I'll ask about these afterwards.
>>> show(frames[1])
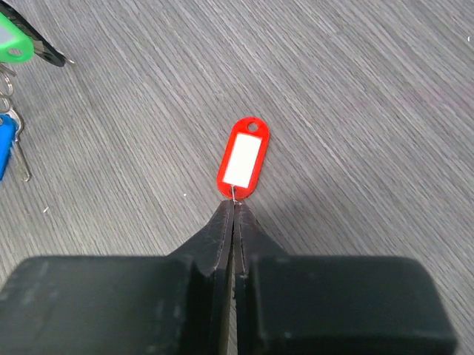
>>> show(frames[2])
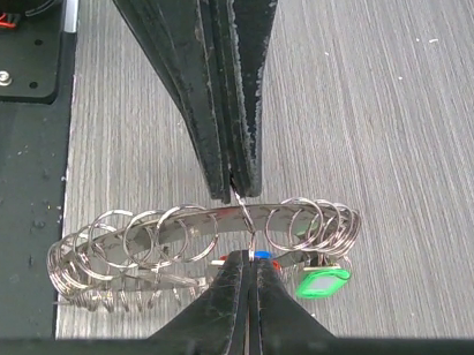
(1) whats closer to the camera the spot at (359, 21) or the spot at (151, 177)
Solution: The spot at (151, 177)
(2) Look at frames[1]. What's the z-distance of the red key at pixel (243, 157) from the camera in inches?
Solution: 6.3 in
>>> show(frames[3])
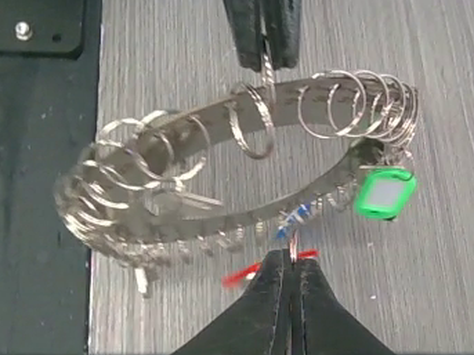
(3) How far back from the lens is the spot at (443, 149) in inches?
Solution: 14.6 in
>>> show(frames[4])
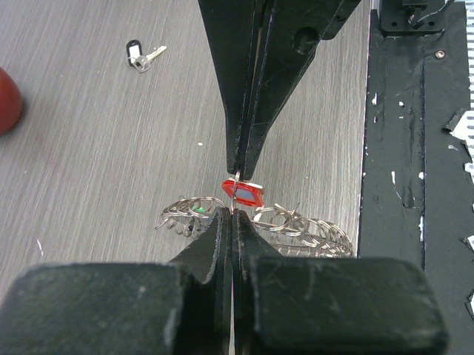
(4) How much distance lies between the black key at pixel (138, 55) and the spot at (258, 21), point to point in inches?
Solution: 14.7 in
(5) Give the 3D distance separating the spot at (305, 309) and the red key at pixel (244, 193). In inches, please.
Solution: 5.3 in
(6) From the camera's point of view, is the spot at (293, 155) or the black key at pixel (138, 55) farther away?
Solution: The black key at pixel (138, 55)
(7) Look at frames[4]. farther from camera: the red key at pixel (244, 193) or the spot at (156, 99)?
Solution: The spot at (156, 99)
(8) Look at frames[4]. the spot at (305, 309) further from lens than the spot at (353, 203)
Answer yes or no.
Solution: No
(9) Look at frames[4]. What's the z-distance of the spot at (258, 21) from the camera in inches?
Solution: 3.7 in
